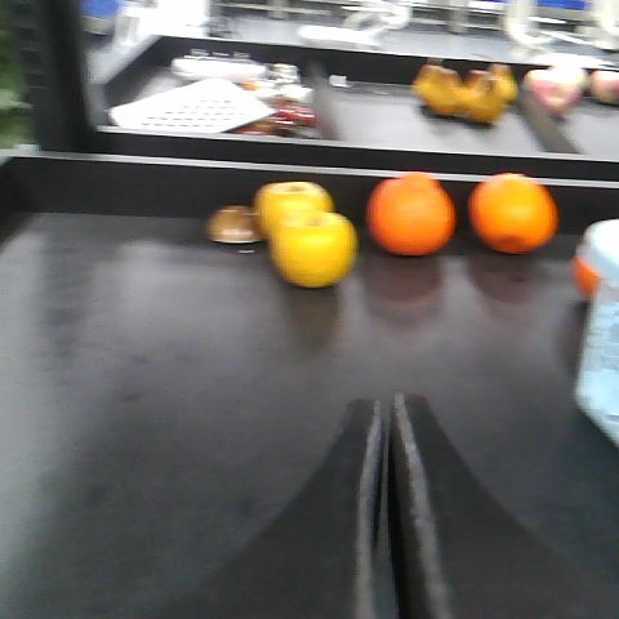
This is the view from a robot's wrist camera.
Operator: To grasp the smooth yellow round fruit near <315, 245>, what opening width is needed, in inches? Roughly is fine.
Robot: Approx. 3 in.
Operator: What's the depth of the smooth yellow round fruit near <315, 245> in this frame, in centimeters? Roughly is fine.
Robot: Approx. 64 cm.
